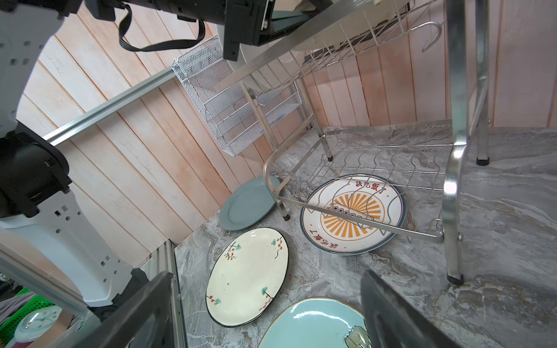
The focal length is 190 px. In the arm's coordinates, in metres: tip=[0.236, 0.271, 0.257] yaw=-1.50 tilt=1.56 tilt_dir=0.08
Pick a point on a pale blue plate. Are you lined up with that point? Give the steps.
Pale blue plate: at (316, 323)
Spot straight below the gripper: below the image
Gap right in the image ~ -0.045 m
Gap up in the image ~ 0.099 m
Image right, in the arm's axes = (cos(yaw), sin(yaw)) = (cos(-1.50), sin(-1.50)) = (0.071, -0.997)
Image up, in the arm's axes = (-sin(yaw), cos(yaw)) = (0.997, 0.071)
Move = gap right * image right + gap up * image up = -0.045 * (0.071, -0.997) + 0.099 * (0.997, 0.071) = (0.096, 0.052) m
Goal = tip + move = (0.236, 0.271) + (0.096, 0.052) = (0.332, 0.323) m
Distance to move = sqrt(0.096**2 + 0.052**2) = 0.109 m
Lined up (within 0.02 m)? 0.109 >= 0.02, so no
